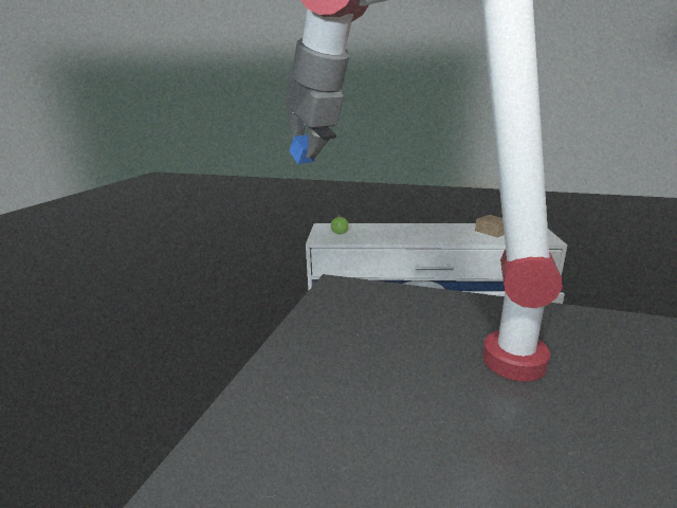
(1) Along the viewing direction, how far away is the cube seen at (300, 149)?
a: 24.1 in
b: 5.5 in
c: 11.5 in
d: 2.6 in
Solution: a
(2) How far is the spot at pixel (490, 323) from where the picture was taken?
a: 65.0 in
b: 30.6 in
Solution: b
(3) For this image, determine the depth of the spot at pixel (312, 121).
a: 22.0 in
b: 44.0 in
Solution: a
